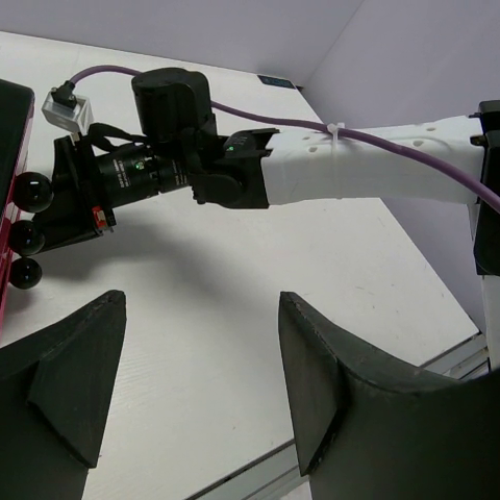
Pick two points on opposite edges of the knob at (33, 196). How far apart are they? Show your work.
Physical size ≈ 3.0 cm
Edge pixels: (33, 172), (33, 213)
Size in the image = 213 − 172 = 41 px
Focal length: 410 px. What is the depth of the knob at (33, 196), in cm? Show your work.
Depth = focal length × physical size ÷ size in the image = 410 × 3.0 ÷ 41 = 30.0 cm
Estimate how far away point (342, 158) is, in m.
0.352
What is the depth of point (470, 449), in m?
0.041
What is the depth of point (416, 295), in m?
0.711
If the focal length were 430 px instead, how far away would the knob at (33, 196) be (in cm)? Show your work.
Depth = focal length × physical size ÷ size in the image = 430 × 3.0 ÷ 41 = 31.5 cm
